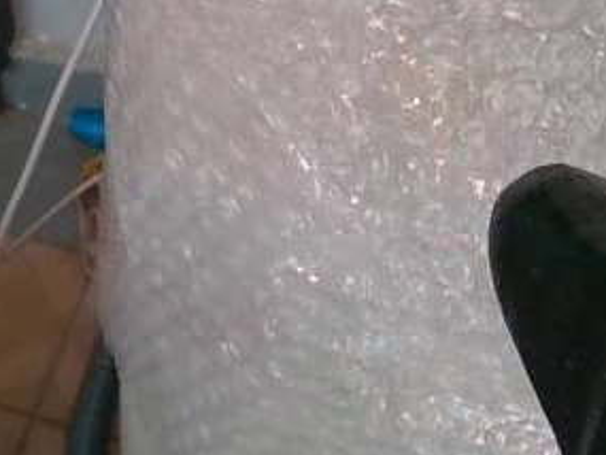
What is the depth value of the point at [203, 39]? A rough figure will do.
Roughly 8 in.
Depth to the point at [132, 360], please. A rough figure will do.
Roughly 12 in.
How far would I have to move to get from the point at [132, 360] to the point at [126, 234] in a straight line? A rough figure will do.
Roughly 2 in.
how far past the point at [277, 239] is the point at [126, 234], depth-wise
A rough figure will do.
Roughly 2 in.
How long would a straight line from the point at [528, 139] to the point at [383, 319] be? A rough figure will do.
Roughly 2 in.
